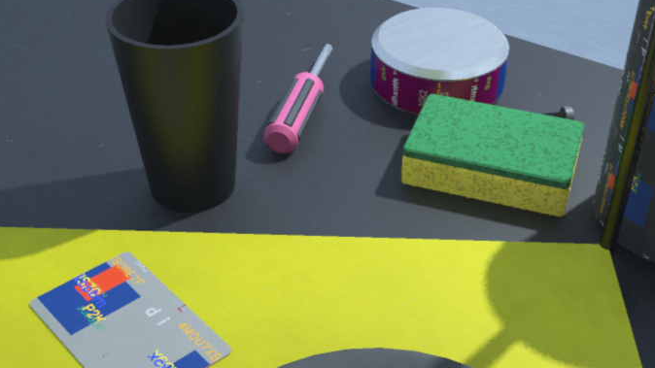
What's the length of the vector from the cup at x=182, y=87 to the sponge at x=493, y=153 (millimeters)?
About 171 millimeters.
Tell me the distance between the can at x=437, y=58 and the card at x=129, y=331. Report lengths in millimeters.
Approximately 256 millimeters.
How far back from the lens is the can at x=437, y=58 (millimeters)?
It's about 577 millimeters away.
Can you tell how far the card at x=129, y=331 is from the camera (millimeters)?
It's roughly 430 millimeters from the lens.
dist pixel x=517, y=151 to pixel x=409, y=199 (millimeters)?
About 63 millimeters, straight-line.
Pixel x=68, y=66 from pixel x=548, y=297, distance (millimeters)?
approx 356 millimeters
